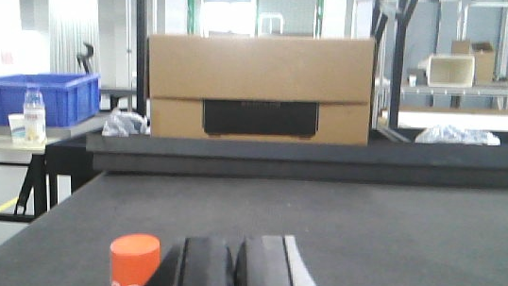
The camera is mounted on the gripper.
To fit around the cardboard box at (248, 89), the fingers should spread 21 cm.
